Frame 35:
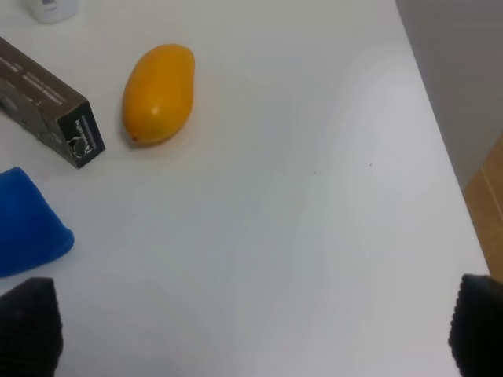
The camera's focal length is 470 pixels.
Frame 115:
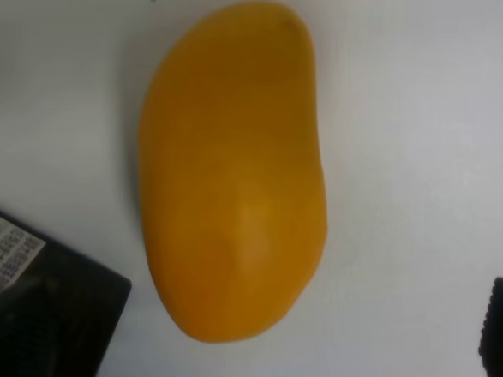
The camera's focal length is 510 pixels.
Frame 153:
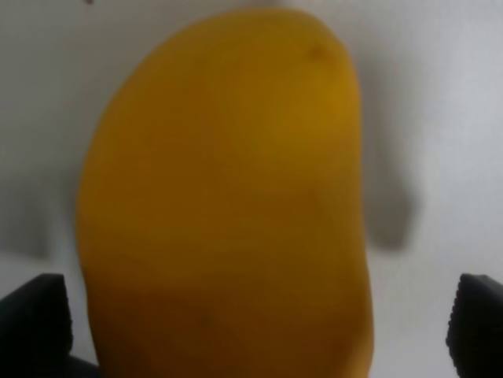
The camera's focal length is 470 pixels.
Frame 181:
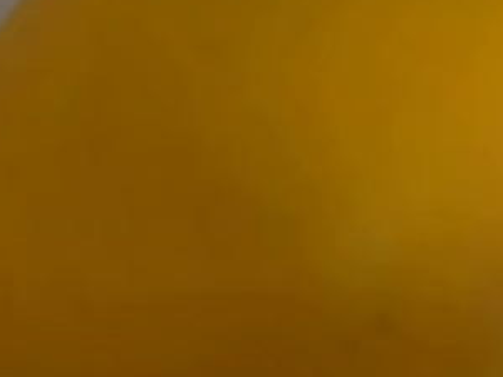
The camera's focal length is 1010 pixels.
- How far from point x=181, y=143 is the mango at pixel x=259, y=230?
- 0.4 inches
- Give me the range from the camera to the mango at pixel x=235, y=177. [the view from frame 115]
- 6.2 inches
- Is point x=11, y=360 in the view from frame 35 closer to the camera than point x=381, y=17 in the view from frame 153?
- yes
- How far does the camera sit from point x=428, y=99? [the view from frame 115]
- 8.0 inches
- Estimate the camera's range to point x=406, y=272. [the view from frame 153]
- 6.0 inches
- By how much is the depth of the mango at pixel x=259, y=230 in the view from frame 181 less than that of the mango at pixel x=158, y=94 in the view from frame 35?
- 14.3 inches
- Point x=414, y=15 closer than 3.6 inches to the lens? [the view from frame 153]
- no
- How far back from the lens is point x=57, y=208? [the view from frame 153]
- 5.5 inches
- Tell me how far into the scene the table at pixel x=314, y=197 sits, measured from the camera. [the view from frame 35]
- 17.3 inches
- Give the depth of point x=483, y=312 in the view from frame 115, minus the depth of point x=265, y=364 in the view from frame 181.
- 6.4 inches
